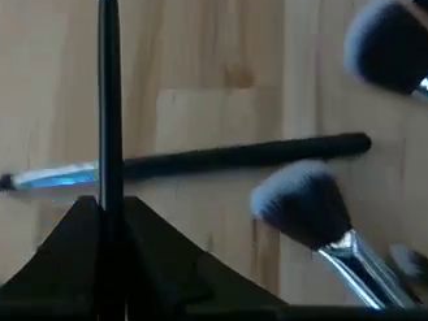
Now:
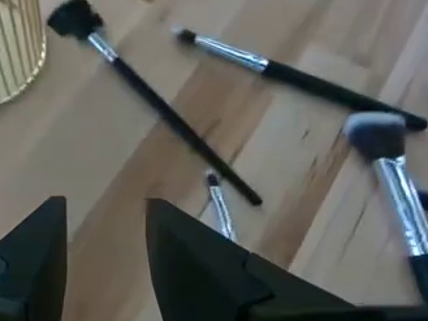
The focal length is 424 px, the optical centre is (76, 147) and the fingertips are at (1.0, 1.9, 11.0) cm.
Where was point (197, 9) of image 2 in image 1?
[8, 134]
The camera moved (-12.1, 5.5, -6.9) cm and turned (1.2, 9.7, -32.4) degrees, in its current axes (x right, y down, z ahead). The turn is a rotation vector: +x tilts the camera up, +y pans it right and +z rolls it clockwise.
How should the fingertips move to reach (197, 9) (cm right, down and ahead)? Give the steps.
Match in image 1: (8, 134)
Lens distortion: small
Without the rotation = (8, 134) rotated by (-1.2, -9.7, 32.4) degrees = (-48, 86)
Parallax in x = -48 - 197 = -245 px
Pixels from centre = -48 - 76 = -124 px
Depth = (focal length × move right - pixels from centre × move ahead) / parallax = (424 × (-12.1) - (-124) × (-6.9)) / (-245) = (-5130.4 - 855.6) / (-245) = -5986 / (-245) = 24.4 cm
Right of the camera = (x - centre x) × depth / focal length = (197 - 76) × 24.4 / 424 = 7.0 cm
Down from the camera = (y - centre y) × depth / focal length = (9 - 147) × 24.4 / 424 = -7.9 cm
Offset = (right, down, depth) - fingertips = (7.0, -7.9, 24.4) - (1.0, 1.9, 11.0) = (6.0, -9.8, 13.4) cm
Between the fingers? no
